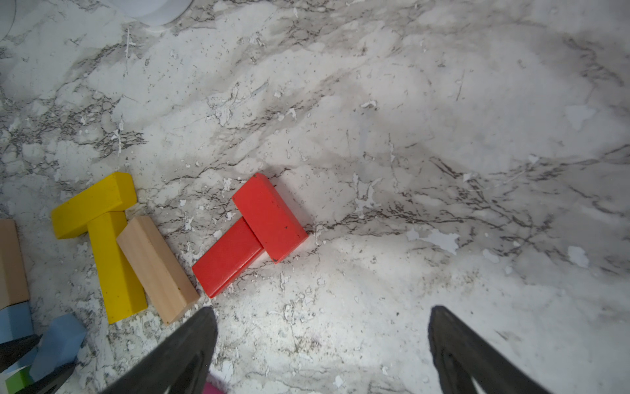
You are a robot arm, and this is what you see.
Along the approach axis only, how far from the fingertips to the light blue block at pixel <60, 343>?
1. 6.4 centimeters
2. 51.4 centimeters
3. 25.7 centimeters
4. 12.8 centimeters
1
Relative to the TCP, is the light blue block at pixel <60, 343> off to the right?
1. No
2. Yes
1
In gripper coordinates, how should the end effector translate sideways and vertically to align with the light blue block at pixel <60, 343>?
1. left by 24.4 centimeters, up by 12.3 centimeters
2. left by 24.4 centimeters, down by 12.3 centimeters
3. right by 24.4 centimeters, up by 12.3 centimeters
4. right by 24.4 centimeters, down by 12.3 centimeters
2
